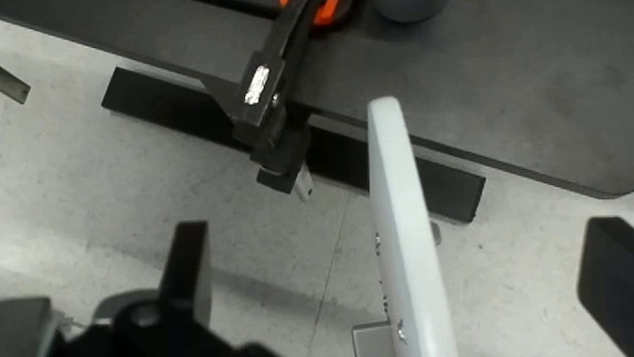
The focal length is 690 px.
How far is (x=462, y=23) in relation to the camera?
36.0cm

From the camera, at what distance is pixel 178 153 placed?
1114 millimetres

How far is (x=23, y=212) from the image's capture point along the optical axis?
112.6cm

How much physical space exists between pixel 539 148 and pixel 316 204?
2.466 feet

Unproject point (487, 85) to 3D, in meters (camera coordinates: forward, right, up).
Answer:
(0.354, 0.085, 0.047)

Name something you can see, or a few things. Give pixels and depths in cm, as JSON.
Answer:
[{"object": "flat black table", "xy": [519, 67], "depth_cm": 35.4}, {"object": "black-and-orange clamp", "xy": [285, 53], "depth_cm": 32.9}]

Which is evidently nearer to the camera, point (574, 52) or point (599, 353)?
point (574, 52)

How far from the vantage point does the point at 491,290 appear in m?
1.062

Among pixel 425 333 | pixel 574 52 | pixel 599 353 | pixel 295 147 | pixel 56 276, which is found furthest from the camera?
pixel 56 276

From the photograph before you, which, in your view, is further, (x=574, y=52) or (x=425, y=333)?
(x=574, y=52)

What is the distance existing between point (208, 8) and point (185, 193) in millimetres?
762

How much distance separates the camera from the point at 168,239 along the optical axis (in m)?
1.102

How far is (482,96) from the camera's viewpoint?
0.354m

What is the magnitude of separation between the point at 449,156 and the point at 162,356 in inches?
11.22

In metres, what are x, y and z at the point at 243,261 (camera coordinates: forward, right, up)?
(1.090, -0.117, -0.132)

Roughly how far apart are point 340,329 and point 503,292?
253 millimetres

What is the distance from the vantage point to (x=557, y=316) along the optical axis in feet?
3.441

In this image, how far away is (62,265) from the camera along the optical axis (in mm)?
1110
